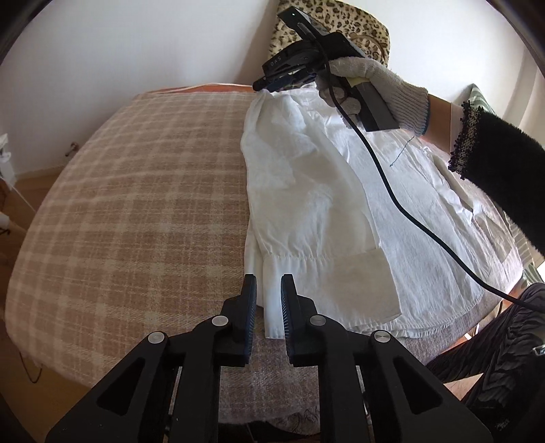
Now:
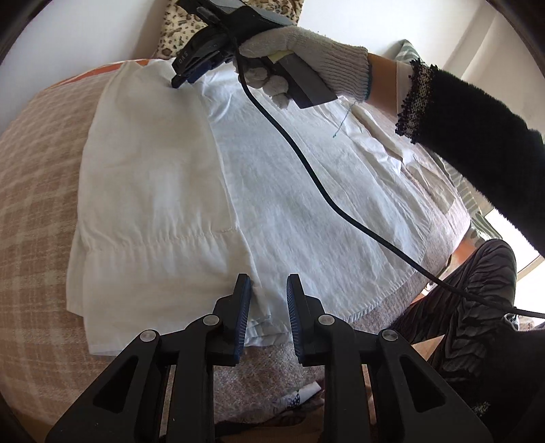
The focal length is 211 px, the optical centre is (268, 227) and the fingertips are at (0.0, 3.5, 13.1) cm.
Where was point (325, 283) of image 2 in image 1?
[423, 302]
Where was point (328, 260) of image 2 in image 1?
[426, 287]
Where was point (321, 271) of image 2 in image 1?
[421, 293]
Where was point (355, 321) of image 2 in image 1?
[437, 333]
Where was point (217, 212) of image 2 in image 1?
[365, 241]
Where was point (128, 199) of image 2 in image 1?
[297, 217]
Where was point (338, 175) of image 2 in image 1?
[431, 223]
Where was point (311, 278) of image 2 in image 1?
[416, 297]
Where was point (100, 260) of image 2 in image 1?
[279, 264]
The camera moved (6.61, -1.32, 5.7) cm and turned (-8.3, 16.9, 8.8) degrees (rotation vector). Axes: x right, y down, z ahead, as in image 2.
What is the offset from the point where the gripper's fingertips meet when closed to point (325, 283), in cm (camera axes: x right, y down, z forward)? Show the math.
Match in image 1: (423, 302)
Lens distortion: too large to triangulate
Depth by eye ≈ 14.4 cm
Right of the camera ≈ 4.1 cm
Down from the camera ≈ 4.0 cm
From the fingertips = (right, down, depth) − fingertips = (4.1, 4.0, 14.4) − (0.0, 3.5, 13.1) = (4.1, 0.5, 1.3) cm
Would the fingertips close on that exact spot? maybe
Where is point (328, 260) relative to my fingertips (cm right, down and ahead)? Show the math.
Match in image 1: (426, 287)
Lens distortion: too large to triangulate
Depth by eye ≈ 15.6 cm
Right of the camera ≈ 4.6 cm
Down from the camera ≈ 2.6 cm
From the fingertips = (right, down, depth) − fingertips = (4.6, 2.6, 15.6) − (0.0, 3.5, 13.1) = (4.6, -0.9, 2.5) cm
Would the fingertips close on that exact spot? no
